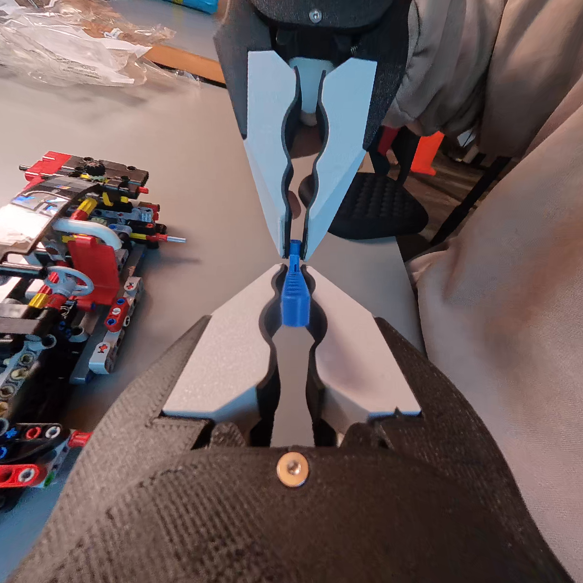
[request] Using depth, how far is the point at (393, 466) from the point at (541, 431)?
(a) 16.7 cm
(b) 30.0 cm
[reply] (a) 16.7 cm
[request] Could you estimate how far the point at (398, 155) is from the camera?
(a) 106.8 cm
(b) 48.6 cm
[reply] (a) 106.8 cm
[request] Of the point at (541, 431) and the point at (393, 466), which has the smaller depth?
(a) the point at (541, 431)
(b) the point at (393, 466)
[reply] (b) the point at (393, 466)
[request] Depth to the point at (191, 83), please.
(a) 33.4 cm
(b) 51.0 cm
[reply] (b) 51.0 cm
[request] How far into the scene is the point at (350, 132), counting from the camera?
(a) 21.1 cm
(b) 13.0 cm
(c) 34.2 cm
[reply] (b) 13.0 cm
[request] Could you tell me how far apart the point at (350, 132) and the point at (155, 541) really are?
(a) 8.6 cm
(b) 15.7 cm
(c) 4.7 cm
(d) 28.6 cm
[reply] (b) 15.7 cm
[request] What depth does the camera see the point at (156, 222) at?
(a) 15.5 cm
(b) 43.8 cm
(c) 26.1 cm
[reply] (c) 26.1 cm
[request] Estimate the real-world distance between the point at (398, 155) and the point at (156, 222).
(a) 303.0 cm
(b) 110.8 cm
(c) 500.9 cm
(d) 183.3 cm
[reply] (b) 110.8 cm
